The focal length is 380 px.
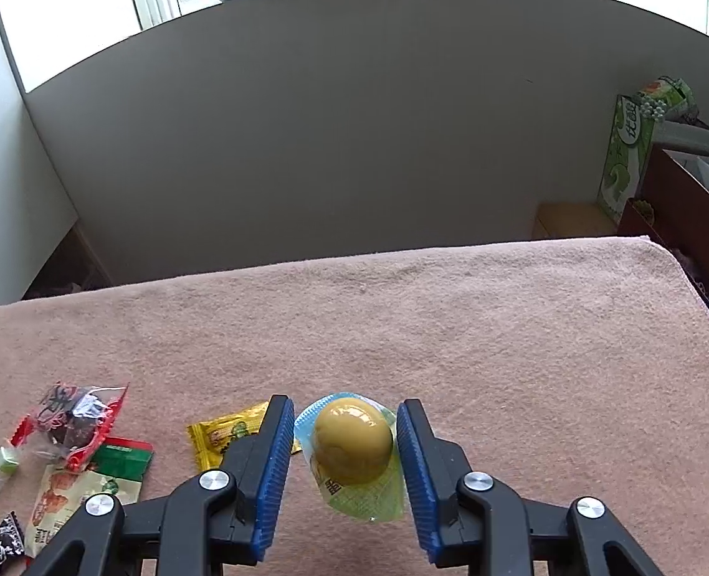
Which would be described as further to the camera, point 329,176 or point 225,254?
point 225,254

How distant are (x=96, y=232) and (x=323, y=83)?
1.920 ft

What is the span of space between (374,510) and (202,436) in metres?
0.092

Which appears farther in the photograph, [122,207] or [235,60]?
[122,207]

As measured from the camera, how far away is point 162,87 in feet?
1.714

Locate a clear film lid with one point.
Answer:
[351, 444]

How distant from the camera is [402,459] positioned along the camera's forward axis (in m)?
0.099

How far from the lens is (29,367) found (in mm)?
205

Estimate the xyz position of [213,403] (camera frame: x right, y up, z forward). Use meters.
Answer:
(-0.070, -0.057, 0.175)

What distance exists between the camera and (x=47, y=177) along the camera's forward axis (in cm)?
57.8

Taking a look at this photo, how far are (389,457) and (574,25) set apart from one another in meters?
0.693

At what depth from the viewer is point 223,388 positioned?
0.181 meters

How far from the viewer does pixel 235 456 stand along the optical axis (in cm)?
8.6

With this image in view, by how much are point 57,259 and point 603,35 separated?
118.3cm

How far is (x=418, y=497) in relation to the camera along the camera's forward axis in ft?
0.261

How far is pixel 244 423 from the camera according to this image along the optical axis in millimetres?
157

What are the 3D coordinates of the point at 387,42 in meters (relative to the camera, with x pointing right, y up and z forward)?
(0.053, 0.376, 0.498)

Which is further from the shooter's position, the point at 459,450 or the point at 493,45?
the point at 493,45
